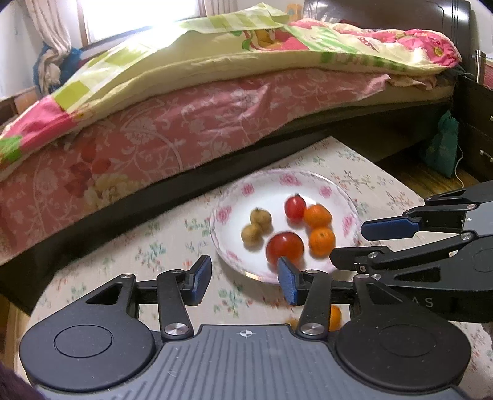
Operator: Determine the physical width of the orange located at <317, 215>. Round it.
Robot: Something like 3 centimeters.
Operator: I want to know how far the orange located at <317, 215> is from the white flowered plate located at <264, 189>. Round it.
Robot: approx 10 centimeters
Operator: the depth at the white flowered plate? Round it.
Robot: Close to 34 centimeters.
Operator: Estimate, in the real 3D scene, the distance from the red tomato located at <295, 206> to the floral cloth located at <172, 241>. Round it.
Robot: I'd say 17 centimeters.
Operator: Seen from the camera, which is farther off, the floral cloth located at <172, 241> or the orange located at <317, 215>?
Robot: The floral cloth is the more distant one.
